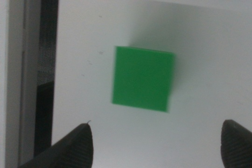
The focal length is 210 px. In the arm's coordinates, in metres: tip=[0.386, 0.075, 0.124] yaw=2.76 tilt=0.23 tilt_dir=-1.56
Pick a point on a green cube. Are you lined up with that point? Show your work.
Green cube: pixel (143, 78)
Spot straight below the gripper: (162, 103)
Offset right in the picture ≈ -0.016 m
Offset up in the picture ≈ 0.024 m
Picture right, in the arm's axes = (cos(yaw), sin(yaw)) = (cos(2.76), sin(2.76)) = (-0.928, 0.372)
Picture up, in the arm's axes = (-sin(yaw), cos(yaw)) = (-0.372, -0.928)
Move = offset right × picture right + offset up × picture up = -0.016 × (-0.928, 0.372) + 0.024 × (-0.372, -0.928) = (0.006, -0.028) m
Goal = tip + move = (0.386, 0.075) + (0.006, -0.028) = (0.392, 0.047) m
Length of the move = √(0.006² + (-0.028)²) = 0.029 m
Lined up (within 0.02 m)? 0.029 ≥ 0.02, so no
